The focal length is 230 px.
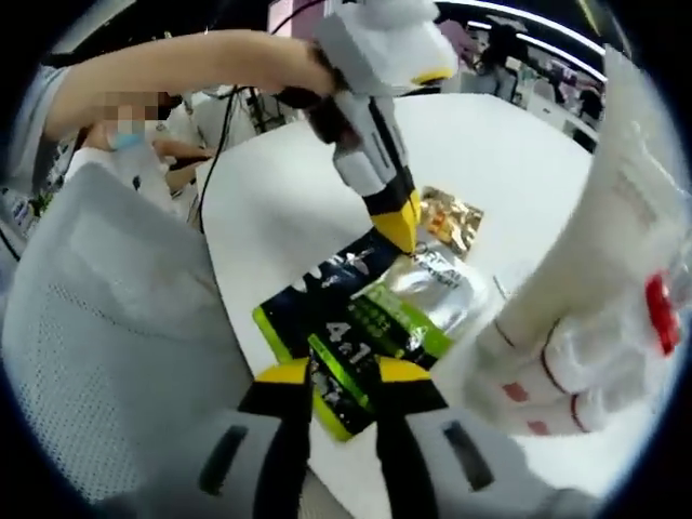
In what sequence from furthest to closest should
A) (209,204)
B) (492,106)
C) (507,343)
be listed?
(492,106) > (209,204) > (507,343)

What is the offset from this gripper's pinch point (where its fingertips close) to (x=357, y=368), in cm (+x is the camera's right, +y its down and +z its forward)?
(-0.3, 1.3, 0.3)

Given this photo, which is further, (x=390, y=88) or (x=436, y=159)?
(x=436, y=159)

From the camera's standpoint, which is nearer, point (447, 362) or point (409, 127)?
point (447, 362)

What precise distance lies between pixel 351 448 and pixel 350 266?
134mm

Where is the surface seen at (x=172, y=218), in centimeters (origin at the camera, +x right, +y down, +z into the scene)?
(-19.8, -4.6, 20.5)

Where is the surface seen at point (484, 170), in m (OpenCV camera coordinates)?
(0.199, -0.126, 0.261)

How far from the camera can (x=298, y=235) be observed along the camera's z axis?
210mm

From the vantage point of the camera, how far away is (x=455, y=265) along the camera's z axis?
170 mm

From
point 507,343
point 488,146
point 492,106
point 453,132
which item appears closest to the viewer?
point 507,343

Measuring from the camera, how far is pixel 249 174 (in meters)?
0.292

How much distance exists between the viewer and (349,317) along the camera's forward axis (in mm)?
154

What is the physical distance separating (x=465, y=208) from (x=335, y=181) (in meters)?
0.148

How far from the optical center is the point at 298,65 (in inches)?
3.78

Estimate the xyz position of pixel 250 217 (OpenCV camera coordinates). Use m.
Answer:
(-0.103, -0.045, 0.233)

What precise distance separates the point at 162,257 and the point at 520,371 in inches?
11.05

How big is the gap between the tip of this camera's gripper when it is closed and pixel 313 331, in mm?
40

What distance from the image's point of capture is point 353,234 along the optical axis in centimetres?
20.4

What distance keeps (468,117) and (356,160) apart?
1.613 ft

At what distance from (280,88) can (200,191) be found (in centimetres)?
24.1

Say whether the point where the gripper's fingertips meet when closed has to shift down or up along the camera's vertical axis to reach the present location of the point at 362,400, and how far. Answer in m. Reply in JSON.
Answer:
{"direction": "down", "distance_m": 0.030}

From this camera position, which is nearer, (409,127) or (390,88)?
(390,88)

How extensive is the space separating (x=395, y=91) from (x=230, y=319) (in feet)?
0.679

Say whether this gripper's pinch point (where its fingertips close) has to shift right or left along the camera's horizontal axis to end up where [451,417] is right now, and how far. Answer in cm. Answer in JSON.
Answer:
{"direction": "right", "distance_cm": 2.2}

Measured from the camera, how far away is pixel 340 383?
0.414ft

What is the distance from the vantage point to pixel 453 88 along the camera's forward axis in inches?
66.43

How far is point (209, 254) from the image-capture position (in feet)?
0.710
